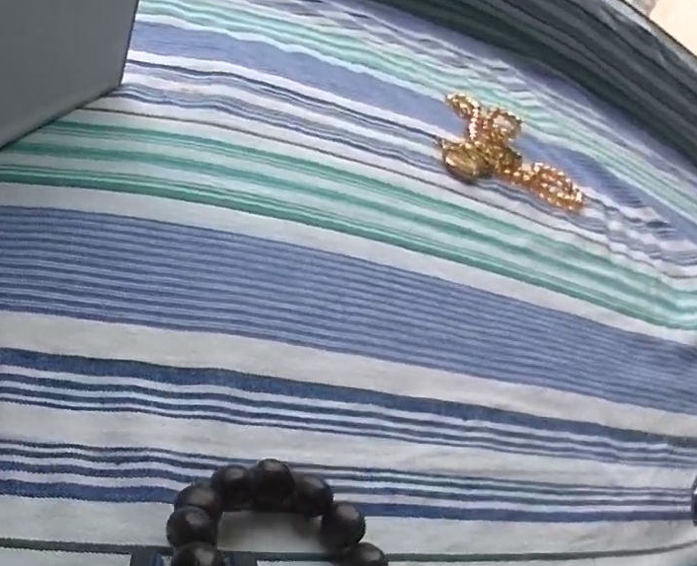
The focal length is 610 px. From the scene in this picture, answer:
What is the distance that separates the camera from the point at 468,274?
0.924 ft

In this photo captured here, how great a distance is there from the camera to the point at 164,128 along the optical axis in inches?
10.40

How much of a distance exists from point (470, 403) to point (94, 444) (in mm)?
136

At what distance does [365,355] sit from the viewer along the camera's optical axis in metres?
0.215

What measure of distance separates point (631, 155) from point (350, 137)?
0.409m

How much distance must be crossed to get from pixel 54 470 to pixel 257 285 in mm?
101

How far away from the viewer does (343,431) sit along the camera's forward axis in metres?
0.186

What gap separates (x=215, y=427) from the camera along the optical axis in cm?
16.7

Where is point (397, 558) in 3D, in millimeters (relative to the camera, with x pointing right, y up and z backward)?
(17, -78, -164)

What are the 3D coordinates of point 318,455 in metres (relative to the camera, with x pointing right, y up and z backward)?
(-0.008, -0.051, -0.176)

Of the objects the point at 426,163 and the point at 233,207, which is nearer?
the point at 233,207

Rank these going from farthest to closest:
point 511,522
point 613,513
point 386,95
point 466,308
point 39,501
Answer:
point 386,95 > point 466,308 > point 613,513 > point 511,522 > point 39,501

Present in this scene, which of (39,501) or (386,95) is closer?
(39,501)

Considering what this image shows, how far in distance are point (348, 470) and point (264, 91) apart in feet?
0.732

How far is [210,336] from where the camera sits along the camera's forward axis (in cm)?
19.0

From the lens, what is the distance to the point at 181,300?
7.72 inches

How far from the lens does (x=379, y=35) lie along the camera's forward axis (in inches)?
19.05

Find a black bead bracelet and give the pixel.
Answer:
[273, 488]
